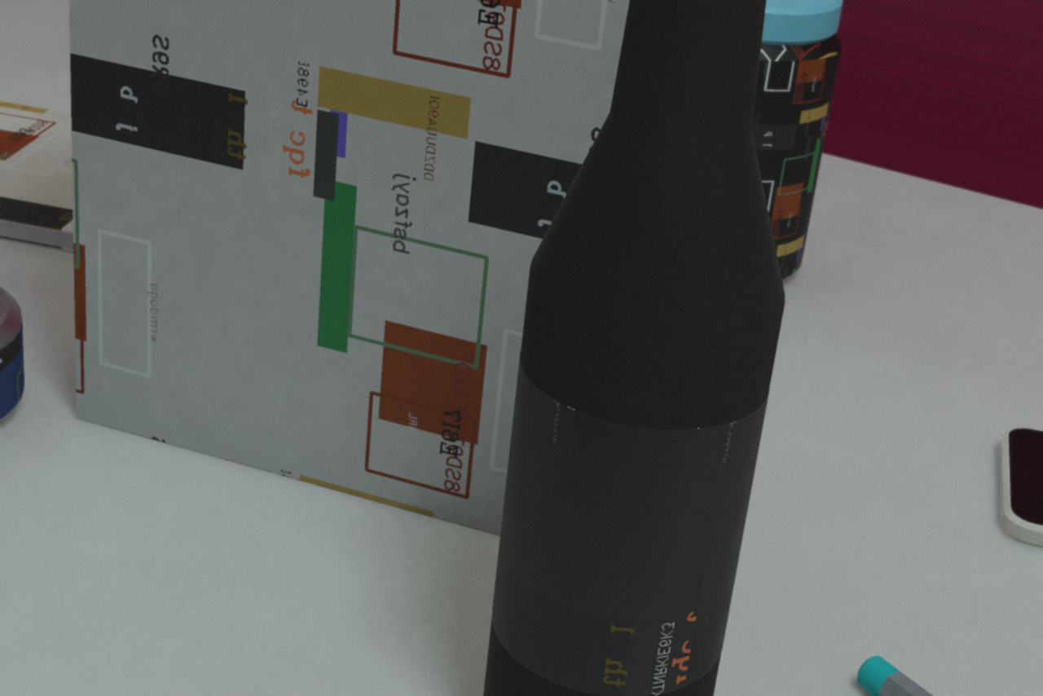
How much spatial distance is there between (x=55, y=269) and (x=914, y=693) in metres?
0.386

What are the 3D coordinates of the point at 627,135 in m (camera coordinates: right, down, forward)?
(0.023, -0.046, 0.385)

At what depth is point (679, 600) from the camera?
0.420 metres

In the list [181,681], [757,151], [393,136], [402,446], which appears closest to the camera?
[181,681]

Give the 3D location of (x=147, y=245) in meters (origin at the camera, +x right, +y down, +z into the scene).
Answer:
(-0.119, -0.033, 0.562)

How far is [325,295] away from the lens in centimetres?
54.7

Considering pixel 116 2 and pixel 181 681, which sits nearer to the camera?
pixel 181 681

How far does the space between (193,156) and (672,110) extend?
8.36 inches

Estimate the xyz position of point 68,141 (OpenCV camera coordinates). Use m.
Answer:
(-0.207, -0.094, 0.804)

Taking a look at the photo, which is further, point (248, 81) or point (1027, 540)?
point (1027, 540)

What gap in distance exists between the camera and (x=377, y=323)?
545mm

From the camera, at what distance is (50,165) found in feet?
2.547

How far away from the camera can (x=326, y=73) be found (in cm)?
51.6

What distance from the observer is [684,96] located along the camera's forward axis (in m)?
0.376

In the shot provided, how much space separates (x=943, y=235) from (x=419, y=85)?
1.302 ft

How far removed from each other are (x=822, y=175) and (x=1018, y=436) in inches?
10.89

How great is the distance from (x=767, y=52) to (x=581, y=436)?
339mm

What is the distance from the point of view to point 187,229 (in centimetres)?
55.4

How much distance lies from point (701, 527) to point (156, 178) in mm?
229

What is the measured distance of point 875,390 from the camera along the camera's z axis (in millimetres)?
680

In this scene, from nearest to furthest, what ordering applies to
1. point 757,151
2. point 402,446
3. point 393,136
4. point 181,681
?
point 181,681 → point 393,136 → point 402,446 → point 757,151

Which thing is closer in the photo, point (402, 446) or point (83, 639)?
point (83, 639)

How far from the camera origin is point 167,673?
0.484 meters
